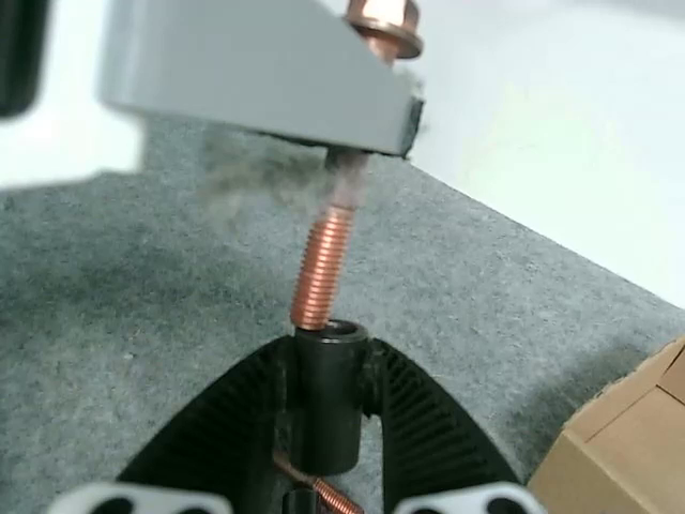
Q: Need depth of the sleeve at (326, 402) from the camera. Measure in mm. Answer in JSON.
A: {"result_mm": 110}
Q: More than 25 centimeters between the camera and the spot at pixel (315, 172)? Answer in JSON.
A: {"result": false}
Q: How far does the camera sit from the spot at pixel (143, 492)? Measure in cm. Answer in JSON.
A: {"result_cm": 6.7}
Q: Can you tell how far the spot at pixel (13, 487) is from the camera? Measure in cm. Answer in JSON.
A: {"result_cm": 21.9}
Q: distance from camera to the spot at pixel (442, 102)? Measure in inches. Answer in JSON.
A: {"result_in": 20.8}
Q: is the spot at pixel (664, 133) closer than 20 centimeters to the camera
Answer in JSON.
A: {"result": false}
